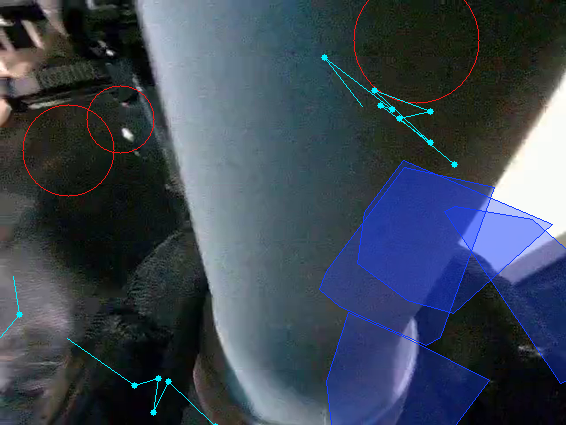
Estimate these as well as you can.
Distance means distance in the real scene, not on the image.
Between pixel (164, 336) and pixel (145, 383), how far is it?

0.8 centimetres or so.

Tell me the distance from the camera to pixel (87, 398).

Looks like 5.3 centimetres.

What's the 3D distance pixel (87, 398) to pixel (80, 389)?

Looks like 0.2 centimetres.

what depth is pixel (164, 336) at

Maybe 6.5 centimetres.

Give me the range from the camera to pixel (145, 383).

6.0 centimetres or so.

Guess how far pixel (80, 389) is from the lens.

I'd say 5.4 centimetres.

